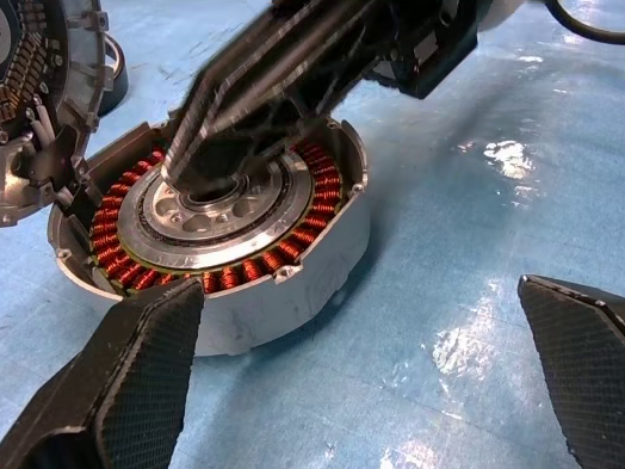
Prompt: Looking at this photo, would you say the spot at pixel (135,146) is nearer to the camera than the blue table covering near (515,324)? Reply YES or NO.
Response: NO

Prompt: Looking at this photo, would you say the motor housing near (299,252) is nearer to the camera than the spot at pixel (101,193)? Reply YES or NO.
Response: YES

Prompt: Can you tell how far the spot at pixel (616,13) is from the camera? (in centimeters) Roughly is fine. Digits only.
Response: 27

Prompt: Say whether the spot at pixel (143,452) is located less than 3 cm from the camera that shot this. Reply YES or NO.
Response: NO

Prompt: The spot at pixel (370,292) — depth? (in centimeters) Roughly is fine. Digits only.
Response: 15

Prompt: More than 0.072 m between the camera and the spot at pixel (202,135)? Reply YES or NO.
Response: YES

